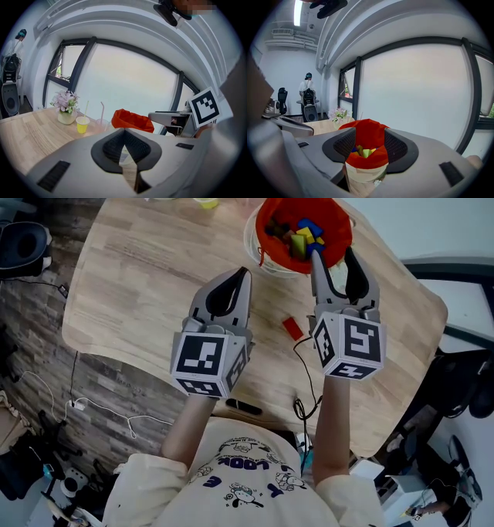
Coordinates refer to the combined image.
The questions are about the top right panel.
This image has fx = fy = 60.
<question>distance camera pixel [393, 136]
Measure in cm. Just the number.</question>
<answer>6.8</answer>
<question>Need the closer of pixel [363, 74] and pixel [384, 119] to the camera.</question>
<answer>pixel [384, 119]</answer>
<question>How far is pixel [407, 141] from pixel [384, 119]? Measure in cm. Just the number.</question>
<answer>75.1</answer>
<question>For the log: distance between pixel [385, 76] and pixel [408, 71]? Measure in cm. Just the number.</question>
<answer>30.3</answer>
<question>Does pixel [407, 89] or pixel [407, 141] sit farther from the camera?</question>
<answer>pixel [407, 89]</answer>
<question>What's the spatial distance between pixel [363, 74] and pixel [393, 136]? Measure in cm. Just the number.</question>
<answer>108.8</answer>
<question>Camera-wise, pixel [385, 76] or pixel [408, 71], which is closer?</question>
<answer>pixel [408, 71]</answer>
